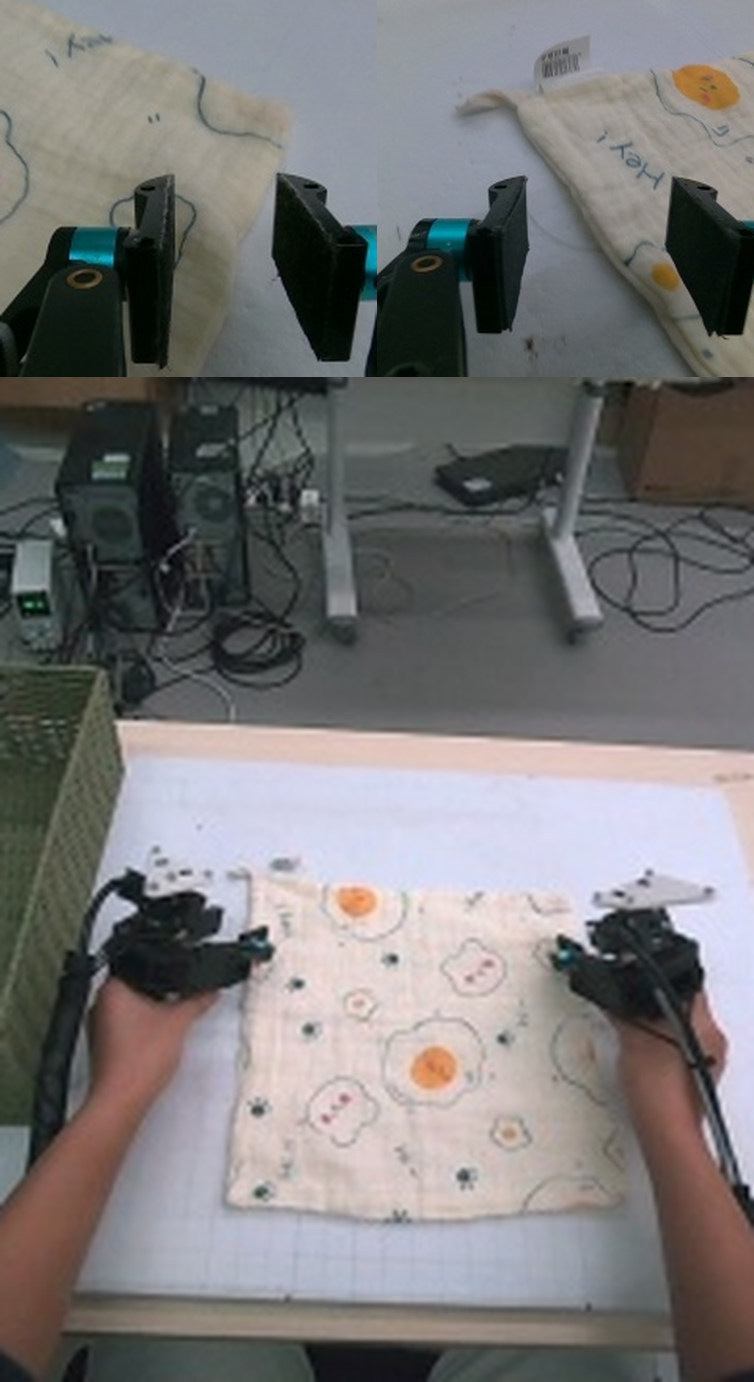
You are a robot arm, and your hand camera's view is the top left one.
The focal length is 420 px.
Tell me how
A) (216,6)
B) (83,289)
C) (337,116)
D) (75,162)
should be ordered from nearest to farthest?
(83,289) < (75,162) < (337,116) < (216,6)

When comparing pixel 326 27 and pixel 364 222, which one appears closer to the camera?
pixel 364 222

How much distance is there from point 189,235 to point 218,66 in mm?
78

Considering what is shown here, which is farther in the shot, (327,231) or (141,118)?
(141,118)

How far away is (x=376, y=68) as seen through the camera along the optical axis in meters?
0.182

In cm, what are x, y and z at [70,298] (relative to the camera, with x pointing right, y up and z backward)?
(-1.8, -1.7, -6.3)

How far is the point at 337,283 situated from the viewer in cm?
7.7

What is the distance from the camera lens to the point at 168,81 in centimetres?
16.4

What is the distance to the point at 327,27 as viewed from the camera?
0.193 metres

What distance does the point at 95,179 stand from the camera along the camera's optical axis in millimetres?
136

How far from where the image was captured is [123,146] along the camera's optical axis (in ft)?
0.474

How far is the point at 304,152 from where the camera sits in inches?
6.01

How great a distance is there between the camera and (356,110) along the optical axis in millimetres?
167

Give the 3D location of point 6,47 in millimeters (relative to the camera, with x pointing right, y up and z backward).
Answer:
(-72, 56, -164)

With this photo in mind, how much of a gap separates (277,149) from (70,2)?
11.1 centimetres

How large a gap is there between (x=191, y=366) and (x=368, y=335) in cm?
4.5

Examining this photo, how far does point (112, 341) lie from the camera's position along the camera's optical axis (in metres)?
0.054

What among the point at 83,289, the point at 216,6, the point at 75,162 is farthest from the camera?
the point at 216,6

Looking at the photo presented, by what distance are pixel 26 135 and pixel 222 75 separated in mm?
79

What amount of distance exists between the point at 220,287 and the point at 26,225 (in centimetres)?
6.1

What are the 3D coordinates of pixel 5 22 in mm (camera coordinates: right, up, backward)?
(-76, 69, -171)

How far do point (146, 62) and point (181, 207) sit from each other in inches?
2.63

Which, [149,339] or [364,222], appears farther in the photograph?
[364,222]
